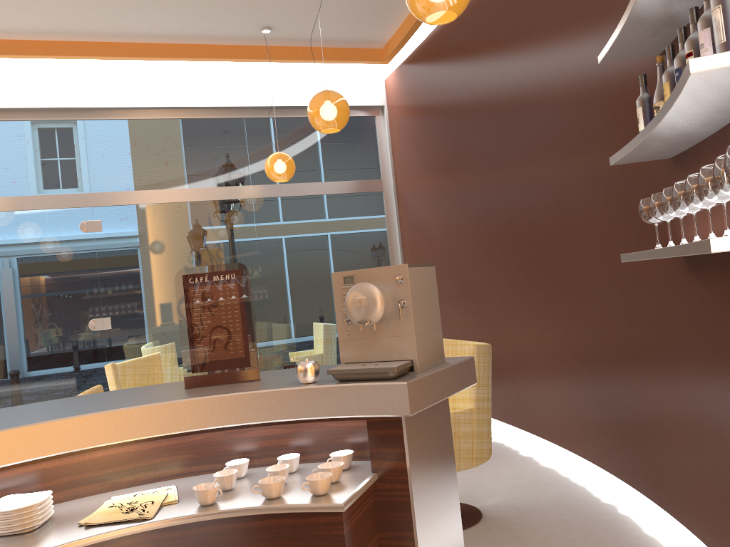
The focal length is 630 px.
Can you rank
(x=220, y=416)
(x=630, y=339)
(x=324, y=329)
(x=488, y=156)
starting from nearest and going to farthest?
1. (x=220, y=416)
2. (x=630, y=339)
3. (x=488, y=156)
4. (x=324, y=329)

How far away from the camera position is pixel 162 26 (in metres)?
5.88

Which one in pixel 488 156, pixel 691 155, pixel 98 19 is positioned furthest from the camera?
pixel 98 19

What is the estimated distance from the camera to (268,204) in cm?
702

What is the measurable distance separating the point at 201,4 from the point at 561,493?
15.9 ft

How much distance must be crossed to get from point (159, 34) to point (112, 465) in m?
5.09

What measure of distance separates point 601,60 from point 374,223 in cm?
481

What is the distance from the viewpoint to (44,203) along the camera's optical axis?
6304mm

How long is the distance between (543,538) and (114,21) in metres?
5.40

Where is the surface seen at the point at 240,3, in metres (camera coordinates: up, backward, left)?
(2.39, -5.58, 1.10)

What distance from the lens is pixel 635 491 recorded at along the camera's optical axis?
376 cm

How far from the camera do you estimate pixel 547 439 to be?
15.5ft

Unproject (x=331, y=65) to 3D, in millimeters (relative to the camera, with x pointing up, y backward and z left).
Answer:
(2306, -6991, 367)

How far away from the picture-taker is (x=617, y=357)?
11.8 ft

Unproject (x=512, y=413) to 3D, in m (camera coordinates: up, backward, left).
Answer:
(-1.17, -5.30, -1.23)

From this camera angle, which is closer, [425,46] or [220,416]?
[220,416]

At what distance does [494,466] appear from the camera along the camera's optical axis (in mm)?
4584

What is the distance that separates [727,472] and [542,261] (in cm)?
225

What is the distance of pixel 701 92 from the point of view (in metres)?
1.66

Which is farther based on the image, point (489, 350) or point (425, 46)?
point (425, 46)

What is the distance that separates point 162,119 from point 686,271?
5603 millimetres

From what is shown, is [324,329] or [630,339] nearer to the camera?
[630,339]

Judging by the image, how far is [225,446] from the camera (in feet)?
6.91
